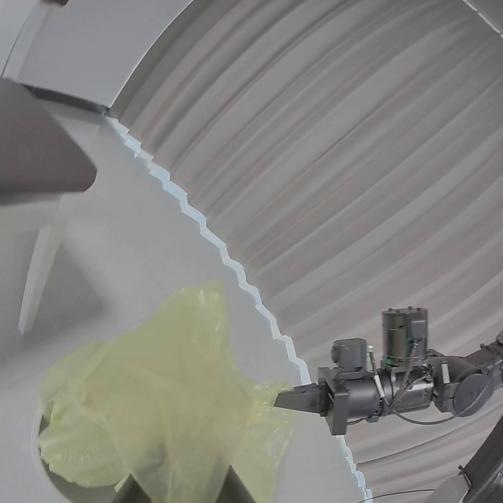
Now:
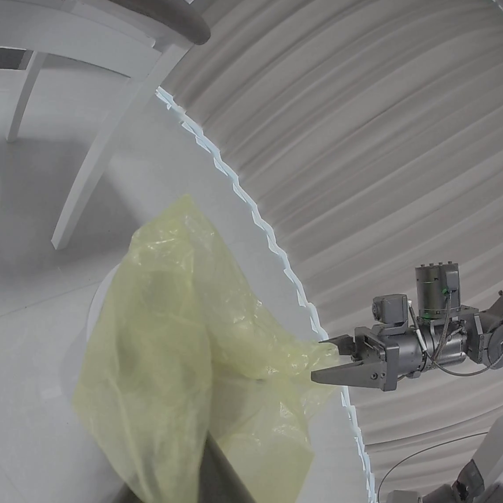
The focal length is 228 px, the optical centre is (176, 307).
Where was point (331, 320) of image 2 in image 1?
[305, 352]
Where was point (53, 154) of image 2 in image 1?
[17, 235]
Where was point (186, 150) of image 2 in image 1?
[152, 200]
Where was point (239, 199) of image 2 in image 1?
[207, 241]
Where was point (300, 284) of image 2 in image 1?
[273, 318]
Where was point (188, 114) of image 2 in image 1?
[155, 160]
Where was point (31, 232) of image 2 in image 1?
[0, 320]
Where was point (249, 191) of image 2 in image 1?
[216, 232]
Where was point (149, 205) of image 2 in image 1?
[109, 272]
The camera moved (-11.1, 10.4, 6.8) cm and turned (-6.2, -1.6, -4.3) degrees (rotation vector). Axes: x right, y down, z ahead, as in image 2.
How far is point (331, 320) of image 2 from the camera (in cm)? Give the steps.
Match in image 1: (305, 352)
Lens distortion: too large to triangulate
Depth by eye ~ 123.4 cm
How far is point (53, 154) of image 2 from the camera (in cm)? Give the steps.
Match in image 1: (17, 235)
Lens distortion: too large to triangulate
Depth by eye ~ 51.5 cm
